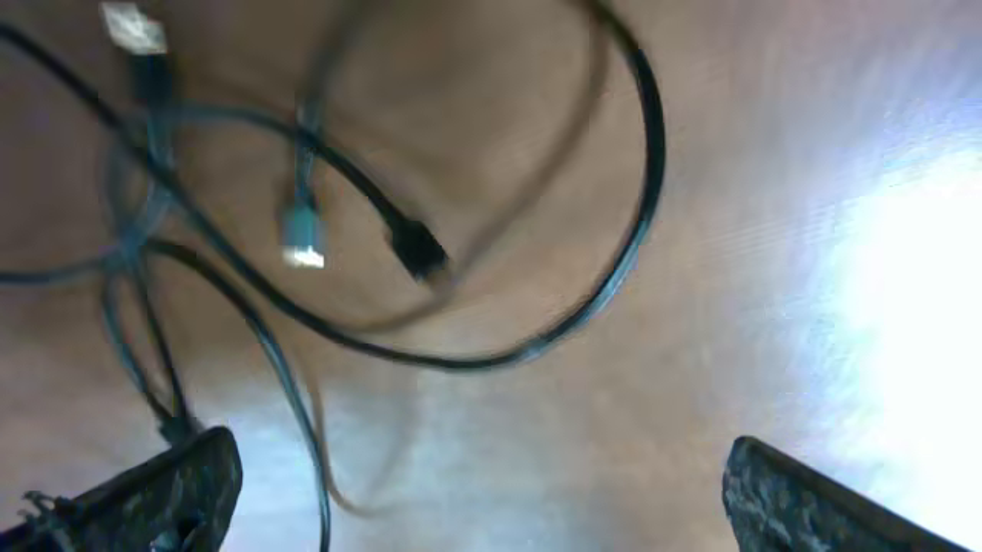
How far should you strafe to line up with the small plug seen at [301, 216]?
8.9 cm to the left, approximately.

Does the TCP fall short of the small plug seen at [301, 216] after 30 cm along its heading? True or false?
False

